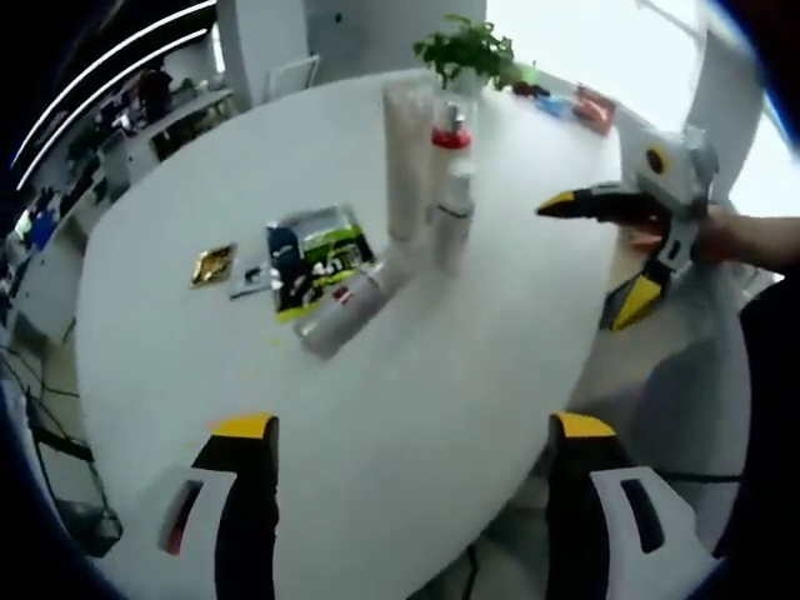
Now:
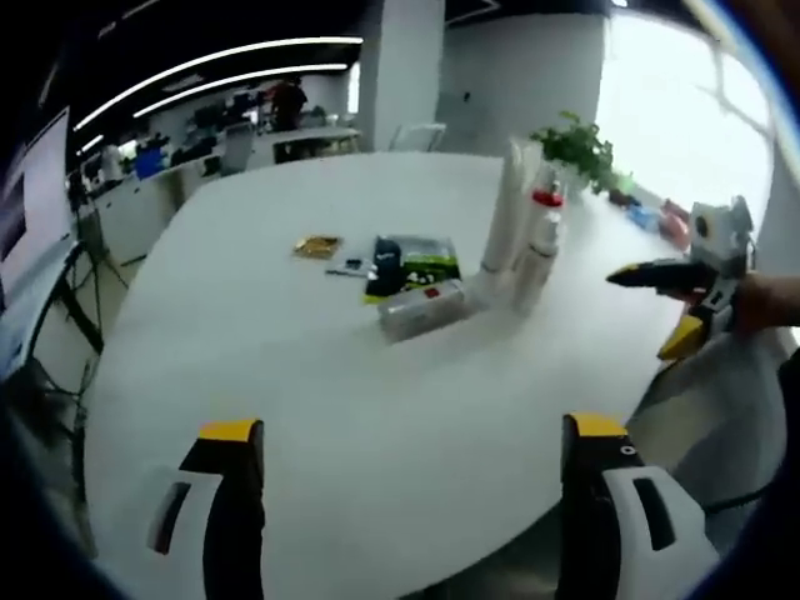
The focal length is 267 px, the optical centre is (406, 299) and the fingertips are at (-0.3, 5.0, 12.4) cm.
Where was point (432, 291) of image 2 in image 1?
[343, 291]
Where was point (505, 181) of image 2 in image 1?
[393, 130]
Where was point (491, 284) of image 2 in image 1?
[407, 251]
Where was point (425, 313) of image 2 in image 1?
[344, 319]
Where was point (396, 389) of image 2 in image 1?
[346, 410]
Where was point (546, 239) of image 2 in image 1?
[459, 197]
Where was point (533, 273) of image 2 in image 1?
[451, 233]
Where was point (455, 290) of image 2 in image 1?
[366, 279]
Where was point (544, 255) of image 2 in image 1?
[460, 216]
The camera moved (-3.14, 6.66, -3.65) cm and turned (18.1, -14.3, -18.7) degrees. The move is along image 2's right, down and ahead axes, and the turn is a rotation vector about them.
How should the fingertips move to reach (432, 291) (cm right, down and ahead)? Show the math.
In image 1: (343, 291)
Lens distortion: small
Without the rotation = (343, 291) rotated by (-18.1, 14.3, 18.7) degrees = (401, 366)
Disparity in y = 366 - 291 = 75 px
Pixels from centre = 366 - 299 = 67 px
Depth = (focal length * move down - pixels from centre * move ahead) / disparity = (267 * 6.66 - 67 * (-3.65)) / 75 = (1778.22 - (-244.55)) / 75 = 2022.77 / 75 = 27.0 cm
Right of the camera = (x - centre x) * depth / focal length = (432 - 406) * 27.0 / 267 = 2.6 cm
Down from the camera = (y - centre y) * depth / focal length = (291 - 299) * 27.0 / 267 = -0.8 cm
From the fingertips = (right, down, depth) - fingertips = (2.6, -0.8, 27.0) - (-0.3, 5.0, 12.4) = (2.9, -5.8, 14.6) cm
Between the fingers? no
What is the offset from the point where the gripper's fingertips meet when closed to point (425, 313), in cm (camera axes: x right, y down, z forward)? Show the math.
In image 1: (344, 319)
Lens distortion: small
Without the rotation = (344, 319) rotated by (-18.1, 14.3, 18.7) degrees = (392, 394)
Disparity in y = 394 - 313 = 81 px
Pixels from centre = 394 - 299 = 95 px
Depth = (focal length * move down - pixels from centre * move ahead) / disparity = (267 * 6.66 - 95 * (-3.65)) / 81 = (1778.22 - (-346.75)) / 81 = 2124.97 / 81 = 26.2 cm
Right of the camera = (x - centre x) * depth / focal length = (425 - 406) * 26.2 / 267 = 1.9 cm
Down from the camera = (y - centre y) * depth / focal length = (313 - 299) * 26.2 / 267 = 1.4 cm
From the fingertips = (right, down, depth) - fingertips = (1.9, 1.4, 26.2) - (-0.3, 5.0, 12.4) = (2.2, -3.6, 13.8) cm
Between the fingers? no
